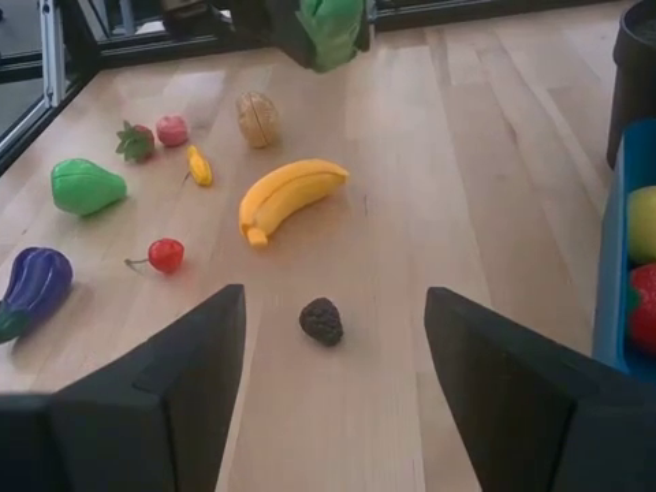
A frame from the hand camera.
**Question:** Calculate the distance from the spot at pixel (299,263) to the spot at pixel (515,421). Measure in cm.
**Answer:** 24.7

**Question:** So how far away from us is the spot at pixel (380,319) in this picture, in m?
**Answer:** 0.275

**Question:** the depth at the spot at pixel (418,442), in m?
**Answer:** 0.221

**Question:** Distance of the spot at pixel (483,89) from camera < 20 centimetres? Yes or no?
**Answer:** No.

